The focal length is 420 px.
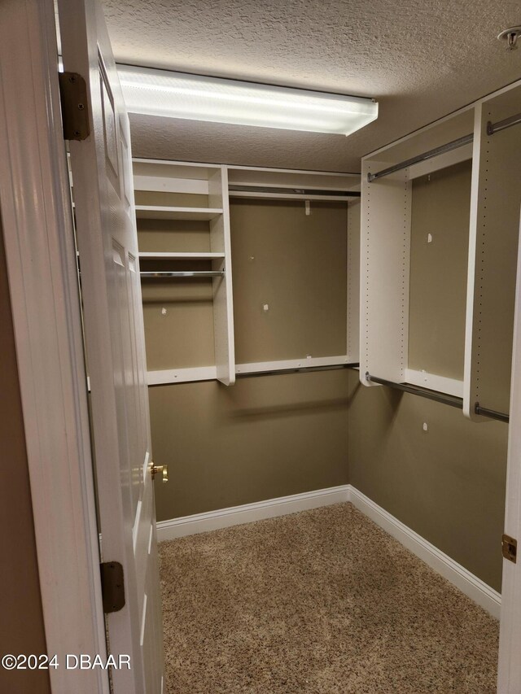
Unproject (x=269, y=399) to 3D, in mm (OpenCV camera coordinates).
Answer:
(66, 376, 2992)

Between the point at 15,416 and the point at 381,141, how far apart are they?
2.12 m

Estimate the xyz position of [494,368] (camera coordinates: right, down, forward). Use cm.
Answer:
(103, 9, 186)

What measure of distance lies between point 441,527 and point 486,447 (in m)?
0.61

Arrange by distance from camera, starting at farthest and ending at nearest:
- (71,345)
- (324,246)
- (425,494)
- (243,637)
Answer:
(324,246) → (425,494) → (243,637) → (71,345)

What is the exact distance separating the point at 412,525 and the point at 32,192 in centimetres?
274

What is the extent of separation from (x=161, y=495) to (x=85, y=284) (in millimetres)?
2414

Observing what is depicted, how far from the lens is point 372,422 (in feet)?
9.66

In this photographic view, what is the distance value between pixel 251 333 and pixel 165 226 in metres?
0.89

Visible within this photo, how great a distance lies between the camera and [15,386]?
62 centimetres

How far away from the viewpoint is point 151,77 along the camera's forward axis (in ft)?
4.51

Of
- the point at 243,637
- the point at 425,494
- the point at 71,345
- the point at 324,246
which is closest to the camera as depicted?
the point at 71,345

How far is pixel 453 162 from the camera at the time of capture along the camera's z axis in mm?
2139

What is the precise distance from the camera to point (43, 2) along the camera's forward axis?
1.91ft

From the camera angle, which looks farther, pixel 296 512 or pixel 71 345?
pixel 296 512

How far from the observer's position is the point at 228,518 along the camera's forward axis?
2953 mm

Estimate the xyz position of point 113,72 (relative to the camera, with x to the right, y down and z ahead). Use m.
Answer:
(-0.36, -0.68, 1.05)

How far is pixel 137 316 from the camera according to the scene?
4.34 feet

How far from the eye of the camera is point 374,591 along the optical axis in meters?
2.27

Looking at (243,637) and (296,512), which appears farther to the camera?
(296,512)

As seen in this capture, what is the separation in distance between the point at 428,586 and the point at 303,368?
146cm

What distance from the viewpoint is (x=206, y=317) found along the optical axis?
2.78 m
